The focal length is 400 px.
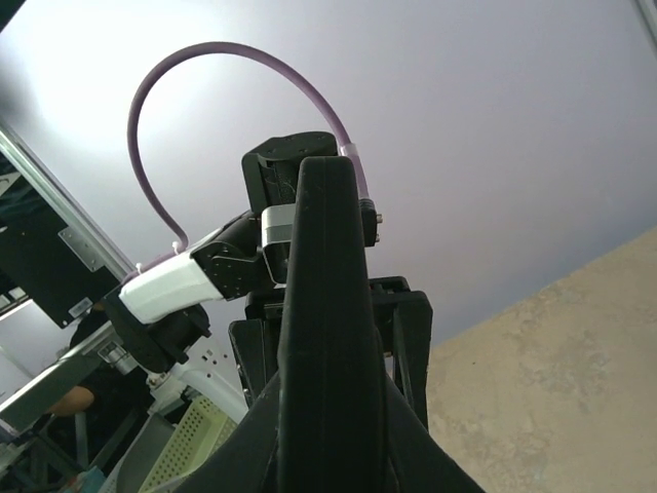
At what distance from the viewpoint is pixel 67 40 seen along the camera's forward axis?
2.252 feet

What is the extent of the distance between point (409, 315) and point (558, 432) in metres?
0.404

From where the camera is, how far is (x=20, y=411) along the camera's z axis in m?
0.827

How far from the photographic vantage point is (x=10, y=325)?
3.372m

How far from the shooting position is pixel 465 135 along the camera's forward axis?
0.698m

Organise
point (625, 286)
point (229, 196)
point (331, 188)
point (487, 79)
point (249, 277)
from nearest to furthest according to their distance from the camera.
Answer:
point (331, 188), point (249, 277), point (625, 286), point (487, 79), point (229, 196)

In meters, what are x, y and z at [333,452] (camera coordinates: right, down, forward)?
(0.001, 0.025, 0.047)

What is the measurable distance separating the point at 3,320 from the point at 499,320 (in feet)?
13.358

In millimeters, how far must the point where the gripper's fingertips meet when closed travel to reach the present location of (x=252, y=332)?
133

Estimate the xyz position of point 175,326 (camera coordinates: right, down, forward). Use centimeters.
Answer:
(-19.9, 10.6, 51.9)

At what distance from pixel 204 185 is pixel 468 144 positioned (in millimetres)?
488

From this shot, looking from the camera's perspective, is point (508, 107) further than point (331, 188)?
Yes

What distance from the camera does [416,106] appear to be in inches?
27.08

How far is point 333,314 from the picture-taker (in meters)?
0.061

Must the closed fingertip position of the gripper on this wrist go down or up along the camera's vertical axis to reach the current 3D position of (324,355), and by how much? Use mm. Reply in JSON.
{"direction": "up", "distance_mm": 18}

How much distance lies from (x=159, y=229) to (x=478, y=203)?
0.623m

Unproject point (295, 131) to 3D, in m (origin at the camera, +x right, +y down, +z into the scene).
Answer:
(-0.059, -0.199, 0.712)

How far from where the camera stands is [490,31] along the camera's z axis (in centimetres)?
64.0

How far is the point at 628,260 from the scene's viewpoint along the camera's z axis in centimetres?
65.2

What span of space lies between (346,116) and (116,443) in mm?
3565

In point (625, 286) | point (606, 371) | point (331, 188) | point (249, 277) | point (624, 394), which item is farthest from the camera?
point (625, 286)

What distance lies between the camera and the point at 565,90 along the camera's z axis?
0.662 meters

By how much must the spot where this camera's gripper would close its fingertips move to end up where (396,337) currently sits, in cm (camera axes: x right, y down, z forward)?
(3.6, 1.7, 12.0)

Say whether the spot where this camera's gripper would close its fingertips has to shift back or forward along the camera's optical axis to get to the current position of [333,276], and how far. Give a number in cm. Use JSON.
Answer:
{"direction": "back", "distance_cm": 2.9}

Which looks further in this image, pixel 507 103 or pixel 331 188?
pixel 507 103

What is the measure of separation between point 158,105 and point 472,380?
717 millimetres

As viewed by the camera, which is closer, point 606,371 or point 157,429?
point 606,371
